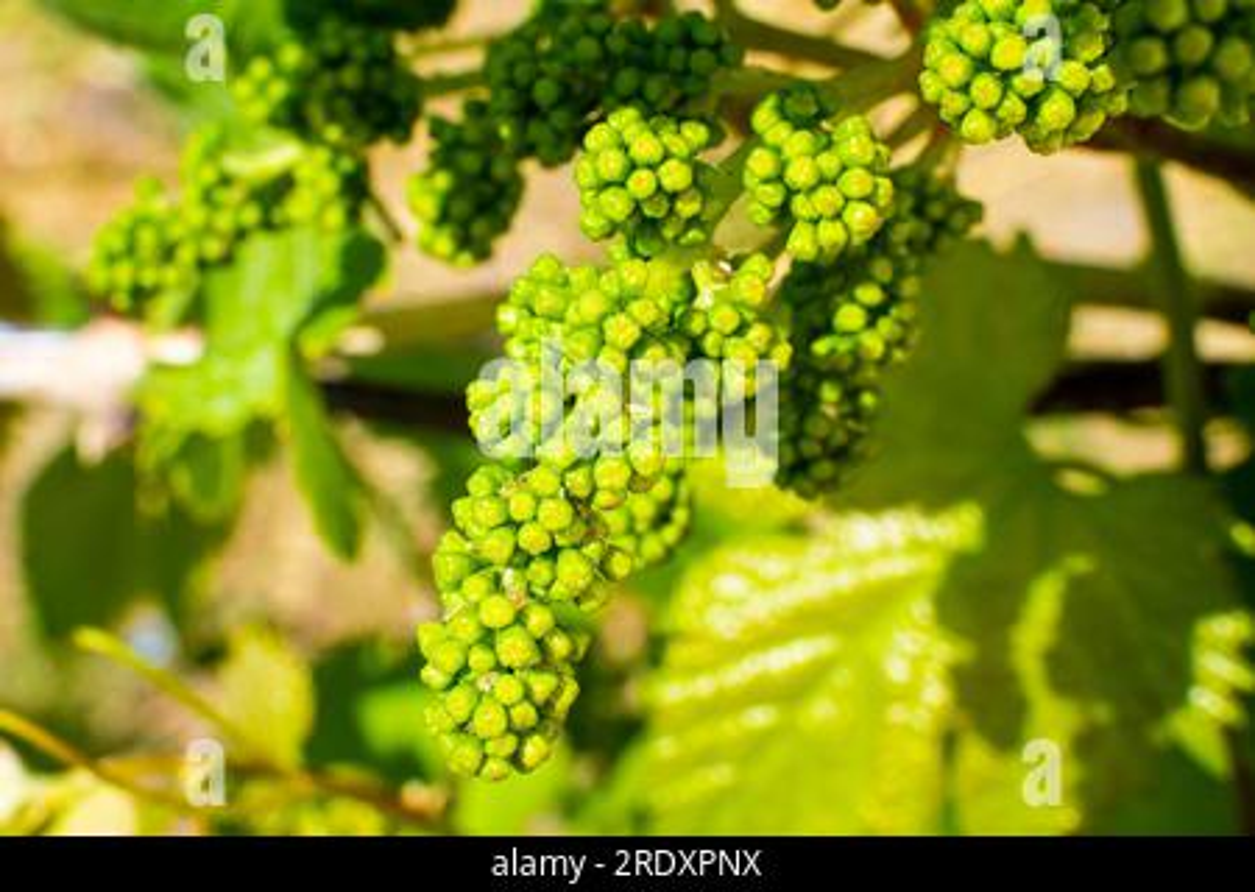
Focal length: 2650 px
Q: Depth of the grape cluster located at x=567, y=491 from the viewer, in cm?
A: 29.2cm.
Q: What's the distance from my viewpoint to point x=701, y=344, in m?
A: 0.304m.
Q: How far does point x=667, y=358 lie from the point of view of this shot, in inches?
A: 11.7in.
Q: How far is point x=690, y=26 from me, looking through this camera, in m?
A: 0.325m.
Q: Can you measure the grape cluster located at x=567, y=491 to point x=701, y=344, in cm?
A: 2.6cm.
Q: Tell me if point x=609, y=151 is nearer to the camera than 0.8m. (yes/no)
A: Yes.
